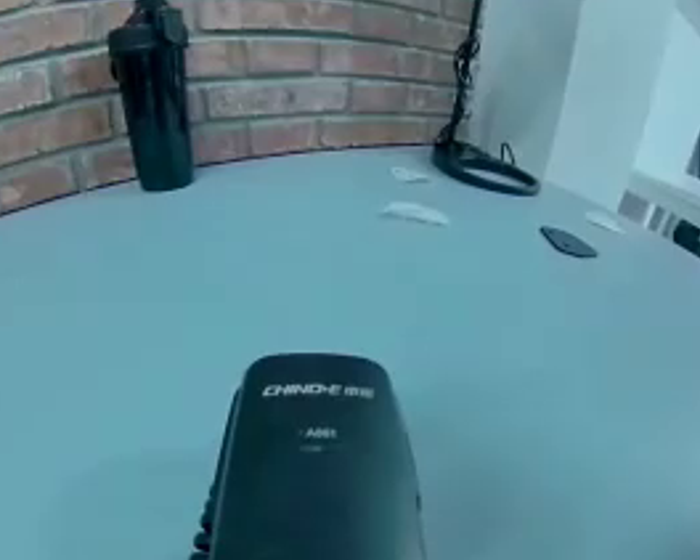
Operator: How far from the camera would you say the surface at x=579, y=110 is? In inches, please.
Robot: 28.1 inches
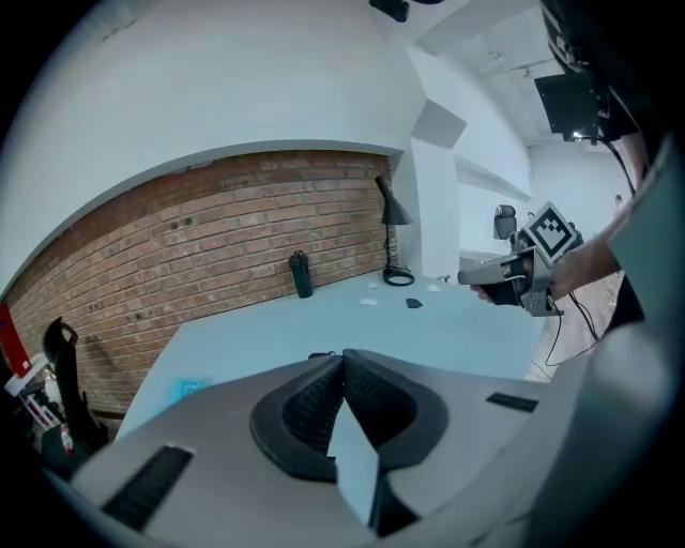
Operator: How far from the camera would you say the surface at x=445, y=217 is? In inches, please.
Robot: 33.5 inches
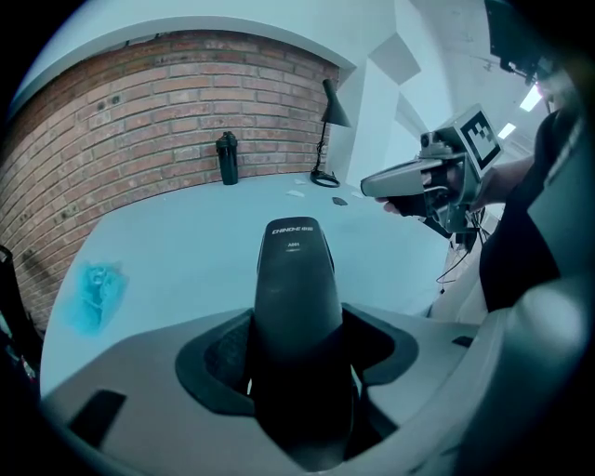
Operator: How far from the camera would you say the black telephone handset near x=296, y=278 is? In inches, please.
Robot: 3.9 inches
